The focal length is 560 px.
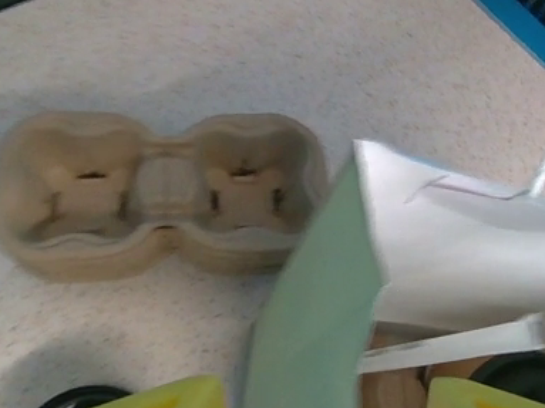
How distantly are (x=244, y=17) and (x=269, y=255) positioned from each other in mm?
302

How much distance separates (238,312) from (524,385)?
0.699 ft

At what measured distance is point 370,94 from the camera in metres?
0.551

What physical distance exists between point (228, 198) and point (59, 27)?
252 mm

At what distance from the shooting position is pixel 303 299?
248 mm

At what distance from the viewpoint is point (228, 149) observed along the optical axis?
40.3 cm

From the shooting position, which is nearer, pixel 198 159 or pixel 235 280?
pixel 198 159

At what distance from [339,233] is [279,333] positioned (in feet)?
0.318

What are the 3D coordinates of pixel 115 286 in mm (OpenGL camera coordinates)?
(-118, -62, -429)

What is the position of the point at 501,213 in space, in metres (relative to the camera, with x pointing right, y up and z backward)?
(0.096, -0.004, -0.226)

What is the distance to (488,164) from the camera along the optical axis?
1.768 feet

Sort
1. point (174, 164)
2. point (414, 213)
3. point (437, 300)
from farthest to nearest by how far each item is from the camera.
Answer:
point (174, 164) > point (437, 300) > point (414, 213)

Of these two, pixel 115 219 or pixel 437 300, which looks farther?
pixel 115 219

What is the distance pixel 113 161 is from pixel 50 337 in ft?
0.438

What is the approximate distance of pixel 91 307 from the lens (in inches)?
16.53

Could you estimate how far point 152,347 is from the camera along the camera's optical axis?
0.414m

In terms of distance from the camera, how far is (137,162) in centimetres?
39.3

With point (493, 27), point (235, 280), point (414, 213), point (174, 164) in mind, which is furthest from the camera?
point (493, 27)

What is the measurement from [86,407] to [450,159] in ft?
1.256

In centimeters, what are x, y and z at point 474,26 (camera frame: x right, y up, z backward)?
(23.4, 20.6, -62.2)

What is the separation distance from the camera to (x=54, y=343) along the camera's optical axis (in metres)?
0.405

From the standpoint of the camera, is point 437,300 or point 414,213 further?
point 437,300

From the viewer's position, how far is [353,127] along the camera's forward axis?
531mm
